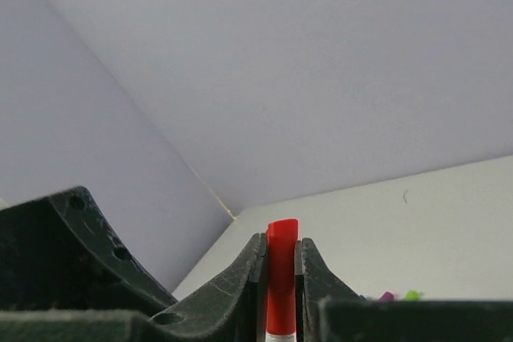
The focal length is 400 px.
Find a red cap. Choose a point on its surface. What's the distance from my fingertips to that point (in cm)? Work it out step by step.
Where the fingertips would meet: at (292, 242), depth ≈ 14.9 cm
Red cap: at (283, 230), depth ≈ 14.8 cm
Ahead = object depth - fingertip depth = 14.8 - 14.9 = -0.1 cm
Right of the fingertips ≈ -0.3 cm
Down from the fingertips ≈ -0.4 cm
Distance = sqrt(ahead^2 + right^2 + down^2) = sqrt((-0.1)^2 + (-0.3)^2 + (-0.4)^2) = 0.5 cm
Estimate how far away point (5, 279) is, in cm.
15.8
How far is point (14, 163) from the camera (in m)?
0.72
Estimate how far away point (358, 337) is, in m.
0.04
